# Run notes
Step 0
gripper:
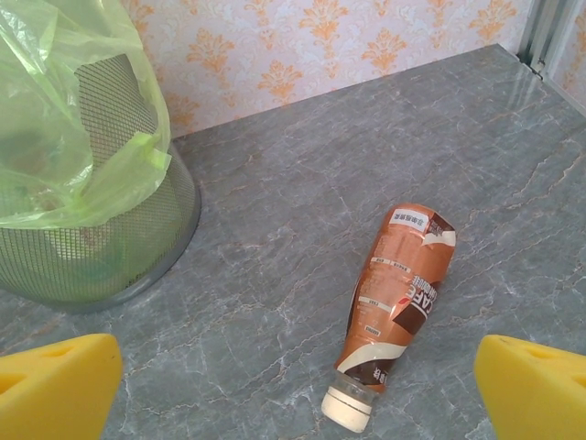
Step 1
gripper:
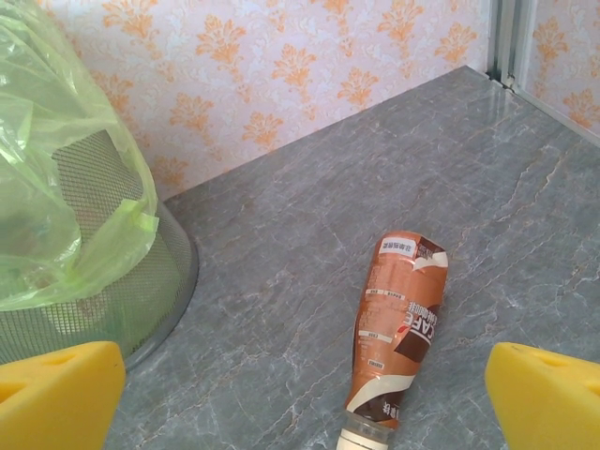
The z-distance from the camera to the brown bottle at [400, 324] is 250 mm.
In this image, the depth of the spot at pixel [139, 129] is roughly 458 mm.
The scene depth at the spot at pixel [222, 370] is 329 mm.
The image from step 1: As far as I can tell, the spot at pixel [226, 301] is 377 mm from the camera.
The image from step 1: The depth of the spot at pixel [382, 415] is 236 mm.
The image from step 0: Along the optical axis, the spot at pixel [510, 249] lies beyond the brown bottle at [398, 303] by 61 mm.
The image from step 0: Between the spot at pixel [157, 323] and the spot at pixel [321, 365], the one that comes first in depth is the spot at pixel [321, 365].
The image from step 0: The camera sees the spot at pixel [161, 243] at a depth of 350 mm.
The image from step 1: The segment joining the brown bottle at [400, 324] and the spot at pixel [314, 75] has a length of 343 mm.
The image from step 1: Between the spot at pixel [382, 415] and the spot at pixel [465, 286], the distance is 134 mm.
